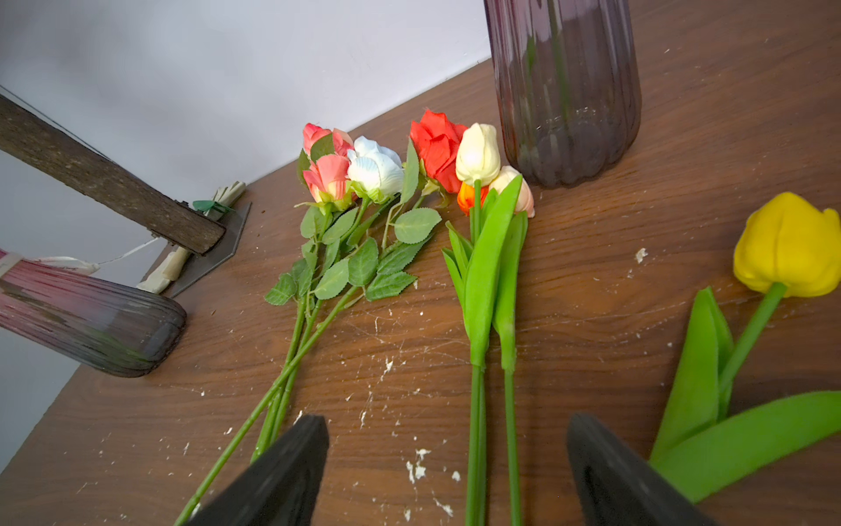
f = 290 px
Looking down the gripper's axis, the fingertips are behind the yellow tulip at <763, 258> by 2.5 inches.
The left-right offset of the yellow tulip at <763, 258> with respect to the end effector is 5.8 inches to the right.
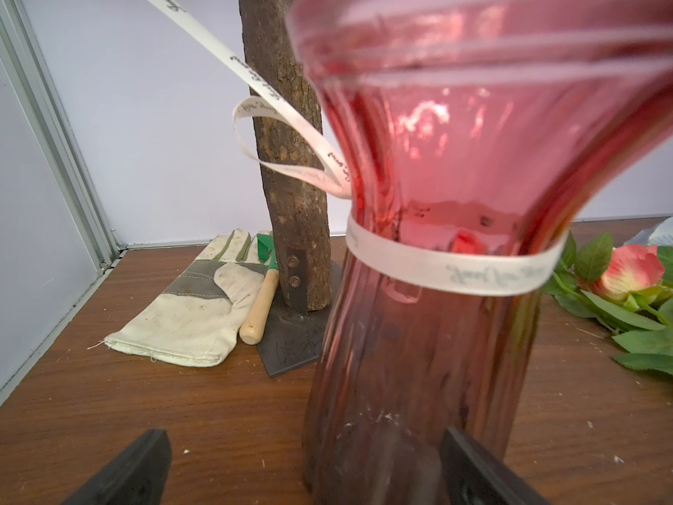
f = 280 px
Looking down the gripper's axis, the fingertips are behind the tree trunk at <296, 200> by 7.0 inches.
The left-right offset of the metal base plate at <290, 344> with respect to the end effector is 0.4 inches to the left.
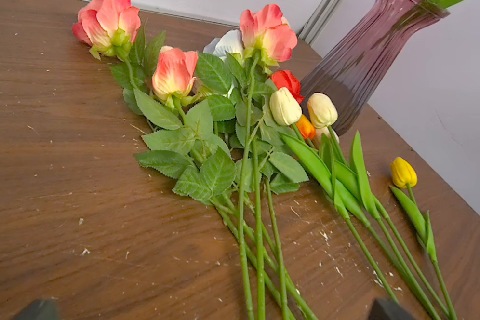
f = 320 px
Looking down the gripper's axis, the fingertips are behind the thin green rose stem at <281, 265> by 5.5 inches.
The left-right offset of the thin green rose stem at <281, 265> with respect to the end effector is 2.5 inches to the right.
